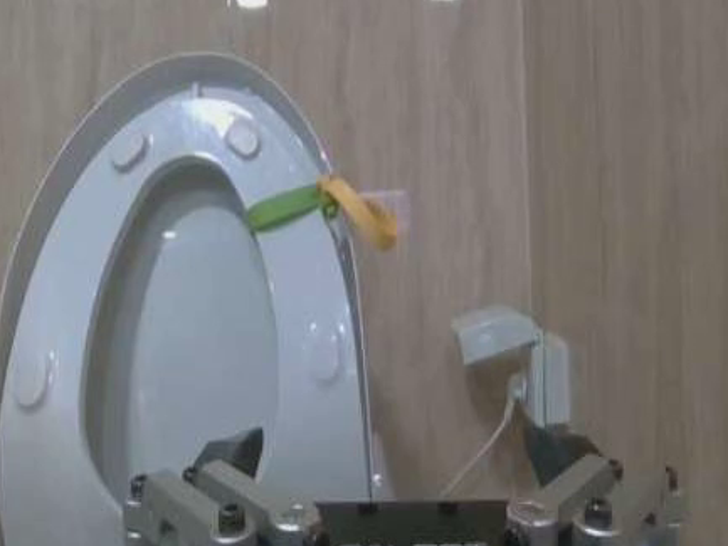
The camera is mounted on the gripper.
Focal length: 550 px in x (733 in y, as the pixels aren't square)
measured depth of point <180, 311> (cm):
63.2
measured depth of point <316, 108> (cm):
91.4
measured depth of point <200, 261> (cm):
63.9
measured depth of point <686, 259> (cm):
49.7
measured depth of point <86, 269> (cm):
58.7
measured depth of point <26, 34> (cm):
88.6
